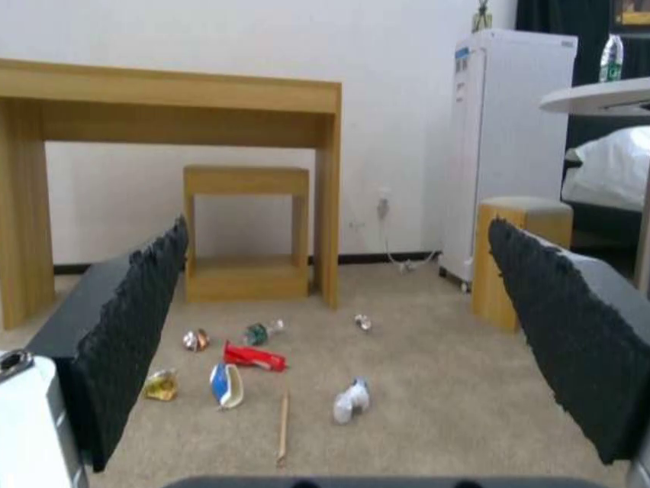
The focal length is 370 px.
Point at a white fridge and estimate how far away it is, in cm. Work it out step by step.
Location: (506, 144)
Opposite edges: (448, 156), (562, 167)
Span in pixels = sqrt((562 - 448)^2 + (167 - 156)^2) = 115 px
True span: about 57.4 cm
Distance from the camera = focal length * true span / span in pixels = 370 * 57.4 / 115 = 184.7 cm
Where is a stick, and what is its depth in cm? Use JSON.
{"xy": [285, 398], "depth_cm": 104.3}
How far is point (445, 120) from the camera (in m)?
2.363
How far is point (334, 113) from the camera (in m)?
1.579
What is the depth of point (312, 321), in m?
1.537
